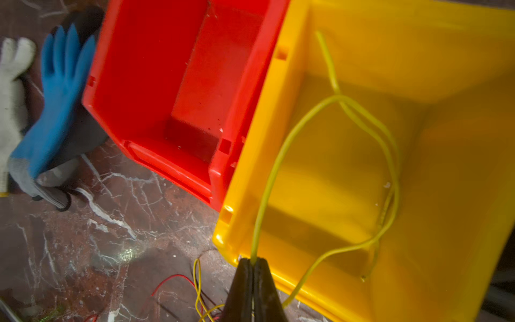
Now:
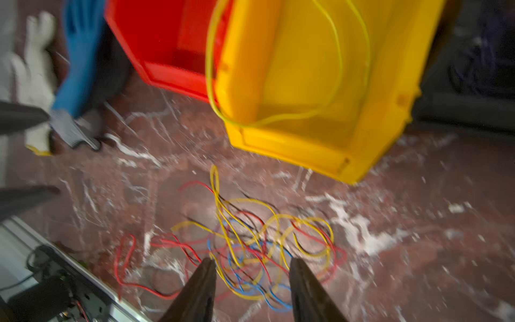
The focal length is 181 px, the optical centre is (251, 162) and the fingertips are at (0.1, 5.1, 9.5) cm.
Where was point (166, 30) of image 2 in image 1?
[159, 101]
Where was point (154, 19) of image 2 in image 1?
[145, 94]
